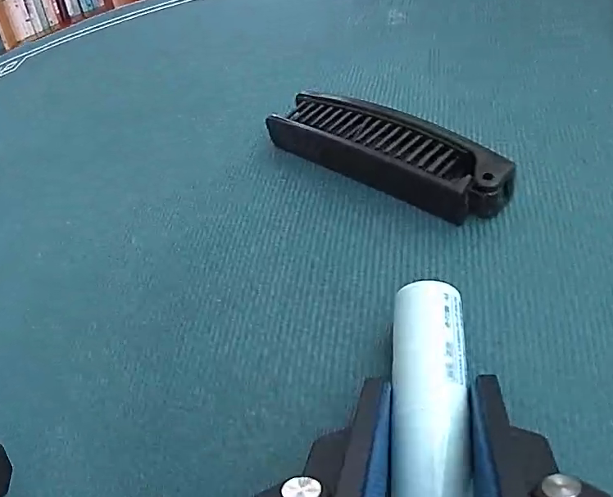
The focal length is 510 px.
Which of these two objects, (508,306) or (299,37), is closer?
(508,306)

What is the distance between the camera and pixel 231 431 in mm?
133

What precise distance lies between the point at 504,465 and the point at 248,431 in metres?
0.074

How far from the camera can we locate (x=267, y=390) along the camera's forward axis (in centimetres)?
13.9

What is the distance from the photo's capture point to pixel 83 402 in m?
0.152

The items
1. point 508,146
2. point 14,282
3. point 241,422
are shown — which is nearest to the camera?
point 241,422

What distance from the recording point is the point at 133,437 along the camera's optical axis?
0.139 m

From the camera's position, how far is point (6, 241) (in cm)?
22.8

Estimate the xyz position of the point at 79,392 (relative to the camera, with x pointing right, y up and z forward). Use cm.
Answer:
(-8.0, -4.7, 15.5)

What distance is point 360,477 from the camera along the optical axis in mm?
81

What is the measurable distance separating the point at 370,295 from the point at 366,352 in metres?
0.020

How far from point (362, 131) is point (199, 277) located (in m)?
0.080

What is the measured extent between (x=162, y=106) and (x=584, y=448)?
0.257m

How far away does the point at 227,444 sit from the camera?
13.0cm

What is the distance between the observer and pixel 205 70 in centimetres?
28.3

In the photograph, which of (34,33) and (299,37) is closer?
(299,37)

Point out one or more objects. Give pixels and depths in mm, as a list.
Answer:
- green table (108, 239): 203 mm
- white tube (428, 409): 104 mm

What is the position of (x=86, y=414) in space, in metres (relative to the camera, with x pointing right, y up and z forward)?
(-0.075, -0.052, 0.149)
